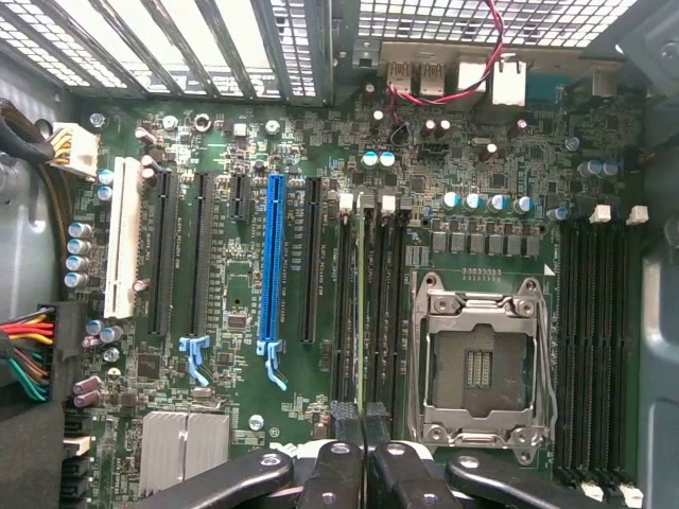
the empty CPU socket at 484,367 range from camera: 23 centimetres
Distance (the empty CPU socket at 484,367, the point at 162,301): 18 centimetres
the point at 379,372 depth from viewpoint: 23 centimetres
